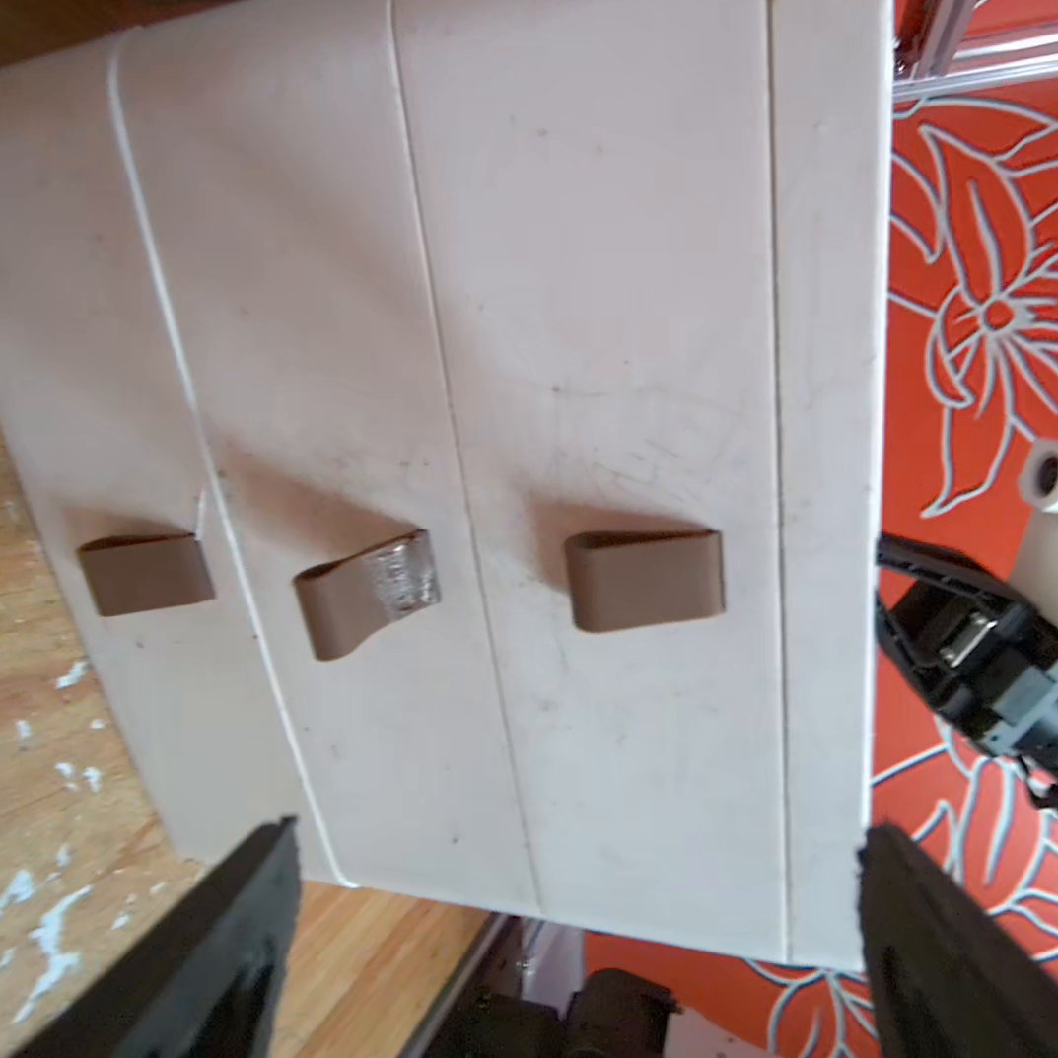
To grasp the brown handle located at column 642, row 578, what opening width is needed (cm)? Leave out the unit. 2.1
